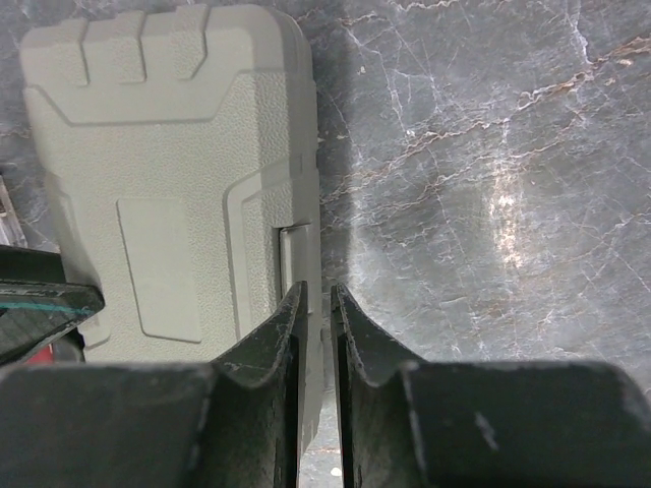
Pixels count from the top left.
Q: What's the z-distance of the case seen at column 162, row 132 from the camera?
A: 15.0 cm
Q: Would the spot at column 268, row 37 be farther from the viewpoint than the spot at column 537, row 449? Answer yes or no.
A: yes
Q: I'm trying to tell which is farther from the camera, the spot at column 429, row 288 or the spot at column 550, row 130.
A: the spot at column 429, row 288
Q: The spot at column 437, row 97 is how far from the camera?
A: 16.4 cm
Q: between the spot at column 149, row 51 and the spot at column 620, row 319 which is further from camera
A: the spot at column 620, row 319
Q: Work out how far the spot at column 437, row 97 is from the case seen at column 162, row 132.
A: 11.1 cm
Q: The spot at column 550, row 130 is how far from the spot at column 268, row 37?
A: 11.4 cm
